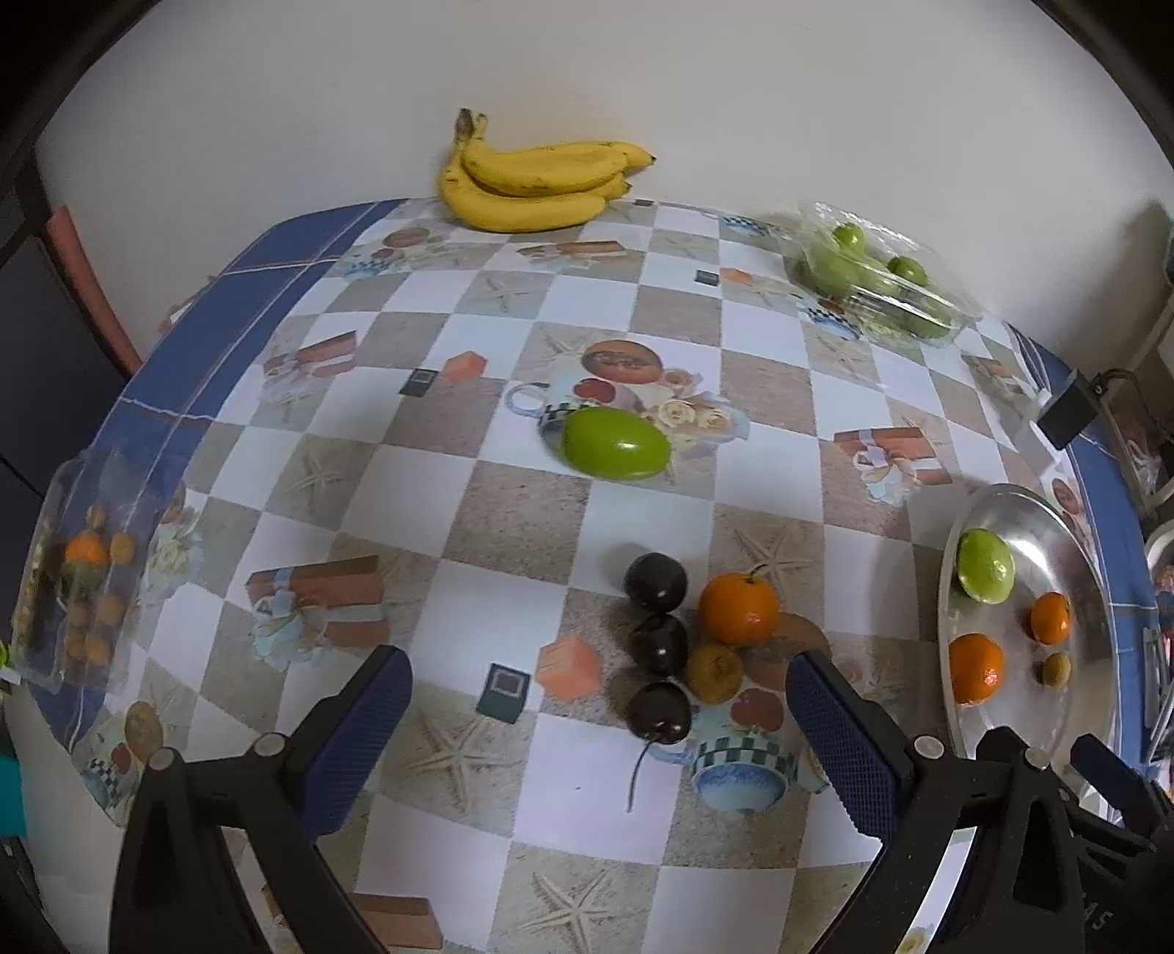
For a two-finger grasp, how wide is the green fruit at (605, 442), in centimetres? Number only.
3.6
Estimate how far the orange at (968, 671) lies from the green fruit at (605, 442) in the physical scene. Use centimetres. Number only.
22.8
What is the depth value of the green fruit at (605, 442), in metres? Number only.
0.220
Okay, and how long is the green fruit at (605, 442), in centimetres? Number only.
5.6
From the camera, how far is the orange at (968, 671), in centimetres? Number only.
16.4
